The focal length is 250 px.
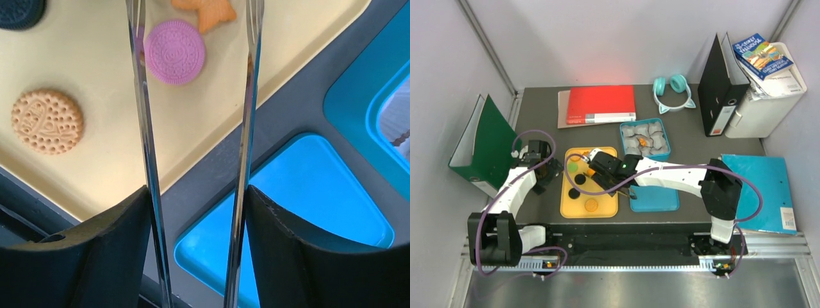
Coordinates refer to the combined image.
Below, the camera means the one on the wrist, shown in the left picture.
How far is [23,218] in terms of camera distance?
0.24m

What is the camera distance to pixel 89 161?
8.22 inches

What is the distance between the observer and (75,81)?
18.6 cm

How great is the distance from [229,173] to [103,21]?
15.6cm

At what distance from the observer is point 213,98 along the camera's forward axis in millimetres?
205

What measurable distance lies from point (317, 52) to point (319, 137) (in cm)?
7.1

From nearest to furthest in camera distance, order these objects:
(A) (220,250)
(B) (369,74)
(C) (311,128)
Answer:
(B) (369,74) → (C) (311,128) → (A) (220,250)

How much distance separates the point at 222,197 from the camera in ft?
0.79

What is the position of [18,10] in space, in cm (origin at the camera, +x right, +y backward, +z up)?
(-11.7, -15.6, 9.1)

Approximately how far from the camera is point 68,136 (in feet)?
0.62

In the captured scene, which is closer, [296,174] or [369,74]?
[369,74]

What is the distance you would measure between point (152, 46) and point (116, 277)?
15.3cm

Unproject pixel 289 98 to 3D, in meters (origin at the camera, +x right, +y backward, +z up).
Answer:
(0.073, -0.216, 0.050)

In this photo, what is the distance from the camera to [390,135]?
0.706 ft

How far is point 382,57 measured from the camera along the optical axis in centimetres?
18.5

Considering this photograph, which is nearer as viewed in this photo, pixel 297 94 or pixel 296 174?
pixel 297 94

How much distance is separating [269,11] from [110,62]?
12.5 centimetres
